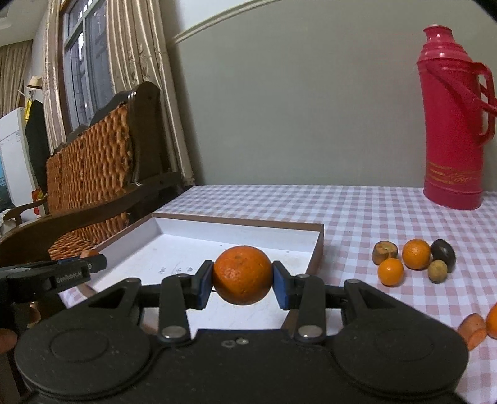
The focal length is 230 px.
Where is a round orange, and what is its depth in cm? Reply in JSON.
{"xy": [242, 274], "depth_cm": 12.0}
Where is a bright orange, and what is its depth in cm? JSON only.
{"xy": [390, 269], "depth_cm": 20.2}
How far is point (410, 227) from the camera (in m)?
0.299
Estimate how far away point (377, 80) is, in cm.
40.8
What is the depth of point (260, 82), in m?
0.562
